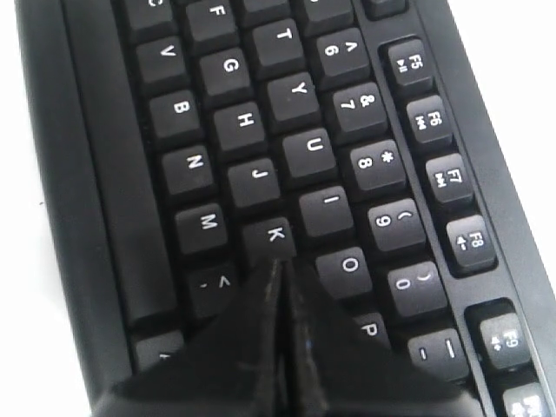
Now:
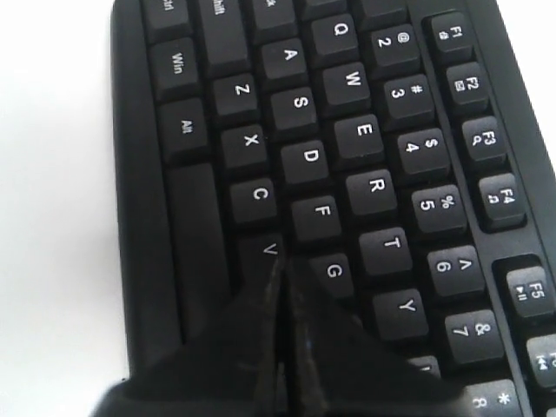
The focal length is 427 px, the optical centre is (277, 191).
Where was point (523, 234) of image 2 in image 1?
[405, 19]
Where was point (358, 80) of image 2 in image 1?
out of view
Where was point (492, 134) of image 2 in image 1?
out of view
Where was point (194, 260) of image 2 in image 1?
[94, 69]
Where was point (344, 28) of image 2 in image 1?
out of view
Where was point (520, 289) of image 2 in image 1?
[401, 63]
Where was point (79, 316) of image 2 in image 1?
out of view
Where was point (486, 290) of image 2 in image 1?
[372, 71]
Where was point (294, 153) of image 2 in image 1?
out of view
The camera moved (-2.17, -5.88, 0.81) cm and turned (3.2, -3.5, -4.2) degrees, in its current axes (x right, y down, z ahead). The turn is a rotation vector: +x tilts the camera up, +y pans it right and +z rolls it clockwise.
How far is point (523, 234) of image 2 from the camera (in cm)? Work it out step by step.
In image 1: (405, 19)
Lens distortion: small
Without the rotation = (405, 19) rotated by (-3.2, 3.5, 4.2) degrees = (443, 54)
Shift in y = 54 − 234 = -180 px
Pixels from centre = 54 − 191 = -137 px
Depth = (focal length × move down − pixels from centre × move ahead) / shift = (427 × (-5.88) − (-137) × 0.81) / (-180) = (-2510.76 − (-110.97)) / (-180) = -2399.79 / (-180) = 13.3 cm
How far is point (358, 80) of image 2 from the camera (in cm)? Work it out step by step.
In image 1: out of view, so can't triangulate
Depth by eye ≈ 14.7 cm
